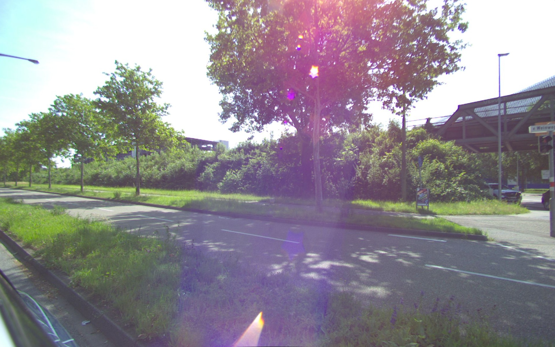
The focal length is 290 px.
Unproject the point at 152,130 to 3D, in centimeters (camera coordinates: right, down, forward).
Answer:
(-1003, -340, 2393)

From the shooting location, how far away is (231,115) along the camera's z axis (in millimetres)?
23461

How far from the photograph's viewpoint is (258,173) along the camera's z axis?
30.2 metres

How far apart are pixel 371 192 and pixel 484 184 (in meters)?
7.95

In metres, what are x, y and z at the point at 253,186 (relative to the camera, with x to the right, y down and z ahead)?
(-2.14, 1.44, 31.09)

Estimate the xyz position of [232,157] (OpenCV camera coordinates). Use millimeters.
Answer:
(-5536, -1978, 38992)

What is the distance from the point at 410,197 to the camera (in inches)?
772

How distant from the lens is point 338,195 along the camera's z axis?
23.5 meters

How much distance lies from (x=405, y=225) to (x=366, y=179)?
13.7 meters

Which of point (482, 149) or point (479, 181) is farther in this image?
point (482, 149)

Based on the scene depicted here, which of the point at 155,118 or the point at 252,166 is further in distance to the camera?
the point at 252,166

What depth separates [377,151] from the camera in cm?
2392

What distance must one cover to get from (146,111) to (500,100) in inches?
1159

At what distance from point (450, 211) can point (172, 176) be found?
115 feet

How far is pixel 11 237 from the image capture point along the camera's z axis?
6712 millimetres

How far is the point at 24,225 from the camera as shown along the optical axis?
7563mm

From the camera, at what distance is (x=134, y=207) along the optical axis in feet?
62.4

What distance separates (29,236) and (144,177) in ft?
142

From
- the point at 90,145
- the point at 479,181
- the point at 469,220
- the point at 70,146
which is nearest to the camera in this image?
the point at 469,220

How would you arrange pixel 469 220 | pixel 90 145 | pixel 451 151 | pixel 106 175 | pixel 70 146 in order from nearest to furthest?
pixel 469 220
pixel 451 151
pixel 90 145
pixel 70 146
pixel 106 175

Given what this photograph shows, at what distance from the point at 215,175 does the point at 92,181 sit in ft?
133

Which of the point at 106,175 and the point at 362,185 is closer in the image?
the point at 362,185

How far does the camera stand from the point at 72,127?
3290cm
